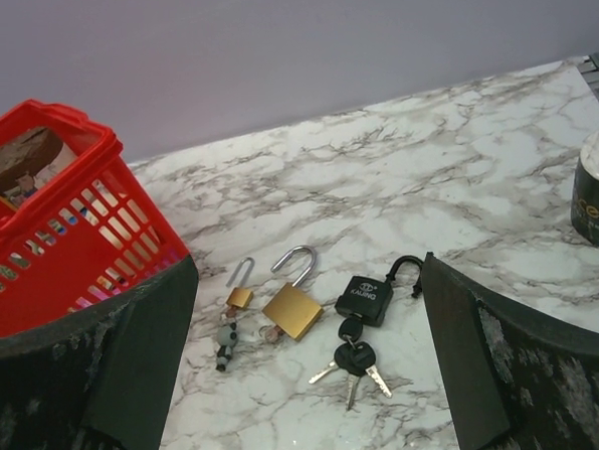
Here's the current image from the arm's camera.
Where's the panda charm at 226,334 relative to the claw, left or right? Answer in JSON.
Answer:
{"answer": "left"}
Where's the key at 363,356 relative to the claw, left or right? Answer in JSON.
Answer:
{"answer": "right"}
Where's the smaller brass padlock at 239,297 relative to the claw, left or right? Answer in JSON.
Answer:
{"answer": "left"}
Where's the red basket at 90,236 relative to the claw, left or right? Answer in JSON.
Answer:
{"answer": "left"}
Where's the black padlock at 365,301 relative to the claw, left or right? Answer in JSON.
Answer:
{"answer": "right"}
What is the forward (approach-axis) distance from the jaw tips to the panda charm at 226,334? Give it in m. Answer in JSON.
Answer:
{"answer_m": 0.124}
